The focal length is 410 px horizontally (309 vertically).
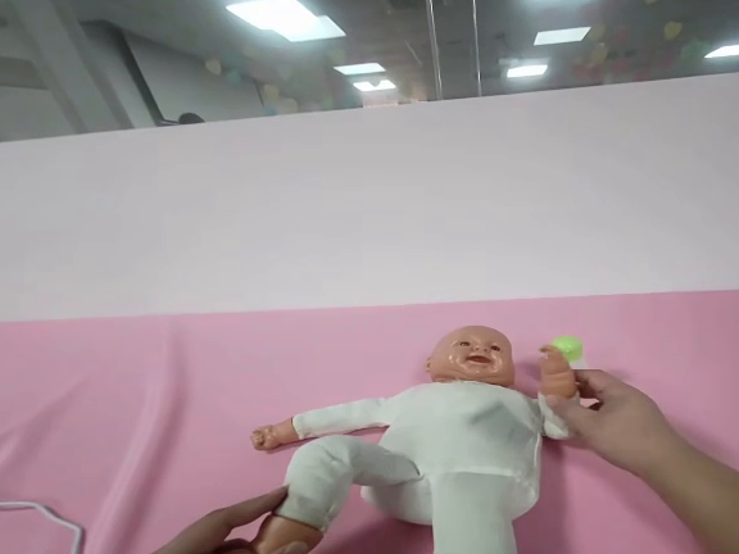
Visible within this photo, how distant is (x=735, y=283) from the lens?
3.325 ft

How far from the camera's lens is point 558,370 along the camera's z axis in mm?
350

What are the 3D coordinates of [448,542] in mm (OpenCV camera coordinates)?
(50, 241, 235)

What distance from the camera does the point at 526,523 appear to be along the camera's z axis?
0.290 meters

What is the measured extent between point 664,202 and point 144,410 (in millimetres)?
1335

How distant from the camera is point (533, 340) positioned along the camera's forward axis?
64.8 cm

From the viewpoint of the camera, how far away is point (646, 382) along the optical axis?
1.518ft

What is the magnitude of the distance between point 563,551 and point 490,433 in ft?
0.451

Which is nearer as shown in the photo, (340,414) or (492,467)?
(492,467)

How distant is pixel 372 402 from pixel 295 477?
195 millimetres

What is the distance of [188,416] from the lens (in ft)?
2.006

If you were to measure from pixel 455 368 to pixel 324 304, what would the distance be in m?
0.620

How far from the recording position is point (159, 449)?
1.734 ft

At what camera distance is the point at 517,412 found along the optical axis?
381 mm

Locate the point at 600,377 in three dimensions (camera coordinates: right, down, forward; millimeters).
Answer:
(219, 125, 340)

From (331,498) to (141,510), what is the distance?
273mm

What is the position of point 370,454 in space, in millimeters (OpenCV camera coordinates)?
(-2, 192, 310)

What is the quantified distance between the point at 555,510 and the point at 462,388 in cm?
18.0

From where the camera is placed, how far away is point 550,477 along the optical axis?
1.089 feet
